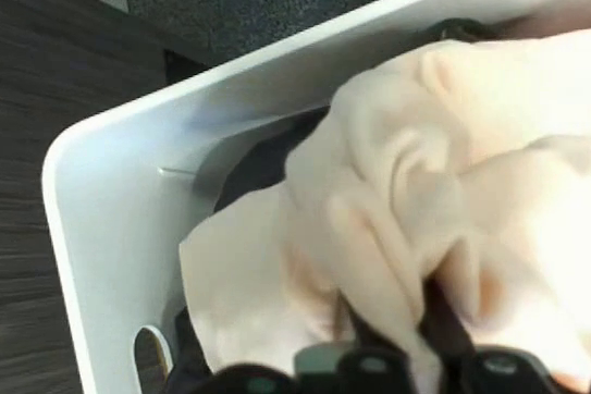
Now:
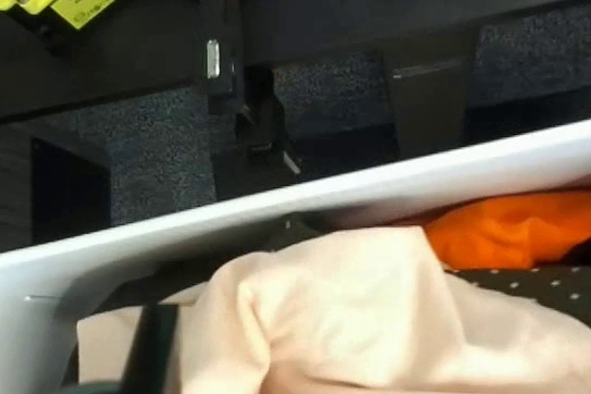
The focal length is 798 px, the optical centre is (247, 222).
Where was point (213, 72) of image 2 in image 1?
out of view
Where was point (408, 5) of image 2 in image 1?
out of view
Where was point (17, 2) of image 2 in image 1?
out of view
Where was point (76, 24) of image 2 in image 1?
out of view
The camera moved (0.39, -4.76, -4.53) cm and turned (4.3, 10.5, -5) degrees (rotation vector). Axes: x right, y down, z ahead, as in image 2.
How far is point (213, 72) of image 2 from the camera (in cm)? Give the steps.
In image 1: out of view, so can't triangulate
Depth ~ 38.2 cm
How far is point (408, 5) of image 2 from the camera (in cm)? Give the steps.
In image 1: out of view, so can't triangulate
Depth ~ 40.9 cm
